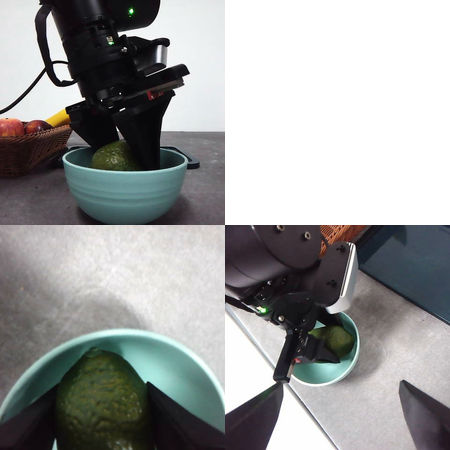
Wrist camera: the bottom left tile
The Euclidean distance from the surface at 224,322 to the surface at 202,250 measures 6.0cm.
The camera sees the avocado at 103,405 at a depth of 8.1cm.
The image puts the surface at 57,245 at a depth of 14.8cm.
